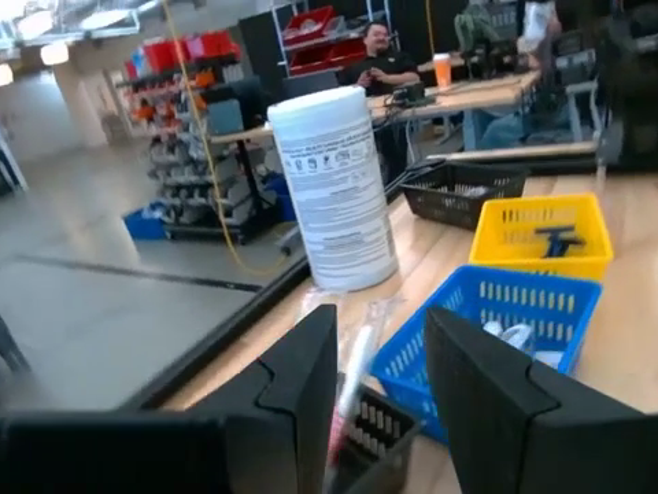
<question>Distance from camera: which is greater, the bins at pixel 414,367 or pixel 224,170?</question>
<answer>Pixel 224,170</answer>
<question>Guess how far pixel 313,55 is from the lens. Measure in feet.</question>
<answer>Around 12.0 ft</answer>
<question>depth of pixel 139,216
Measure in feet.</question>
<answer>Around 11.9 ft</answer>
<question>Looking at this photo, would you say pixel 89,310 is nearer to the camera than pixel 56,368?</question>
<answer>No</answer>
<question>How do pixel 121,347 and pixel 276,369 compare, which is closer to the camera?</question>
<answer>Pixel 276,369</answer>
